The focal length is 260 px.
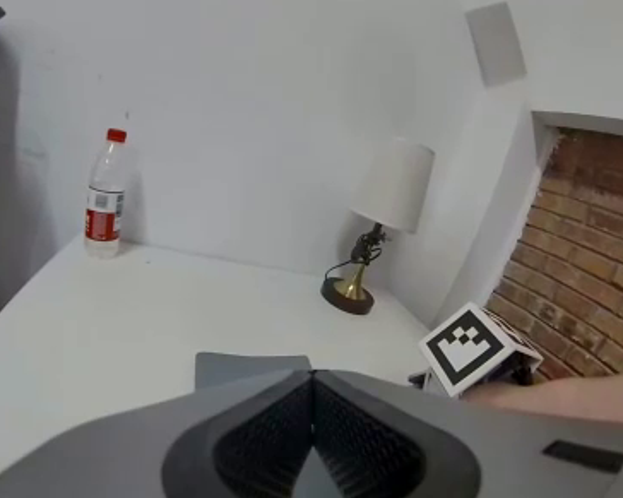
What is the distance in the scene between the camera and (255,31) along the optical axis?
42.3 cm

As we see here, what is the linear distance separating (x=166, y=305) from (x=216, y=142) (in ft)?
1.090

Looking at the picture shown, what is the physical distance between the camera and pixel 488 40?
533mm

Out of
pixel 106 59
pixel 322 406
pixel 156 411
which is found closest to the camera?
pixel 156 411

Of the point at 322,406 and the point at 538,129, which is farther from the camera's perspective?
the point at 538,129

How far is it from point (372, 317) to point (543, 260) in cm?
56.1

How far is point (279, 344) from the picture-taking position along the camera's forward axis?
0.389 meters

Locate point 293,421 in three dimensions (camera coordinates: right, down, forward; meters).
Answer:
(-0.007, 0.068, 0.091)

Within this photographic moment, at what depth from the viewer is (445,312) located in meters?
0.725

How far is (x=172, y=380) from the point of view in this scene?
10.15 inches

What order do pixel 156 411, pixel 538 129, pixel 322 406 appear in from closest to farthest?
pixel 156 411 < pixel 322 406 < pixel 538 129

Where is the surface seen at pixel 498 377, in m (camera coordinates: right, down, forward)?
(0.164, 0.114, 0.185)

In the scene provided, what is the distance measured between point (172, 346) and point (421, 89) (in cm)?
78.3

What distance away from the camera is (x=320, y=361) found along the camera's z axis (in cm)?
38.4

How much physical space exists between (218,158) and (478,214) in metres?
0.682

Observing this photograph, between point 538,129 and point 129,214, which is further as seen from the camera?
point 538,129

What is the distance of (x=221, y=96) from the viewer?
1.502 ft

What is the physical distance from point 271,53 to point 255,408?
59.5 cm

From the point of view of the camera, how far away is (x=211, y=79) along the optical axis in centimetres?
43.7

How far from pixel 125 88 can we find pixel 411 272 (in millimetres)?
901

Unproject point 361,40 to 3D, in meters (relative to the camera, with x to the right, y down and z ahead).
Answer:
(0.118, -0.486, 0.492)

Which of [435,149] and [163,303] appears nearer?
[163,303]

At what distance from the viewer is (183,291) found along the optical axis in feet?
1.392
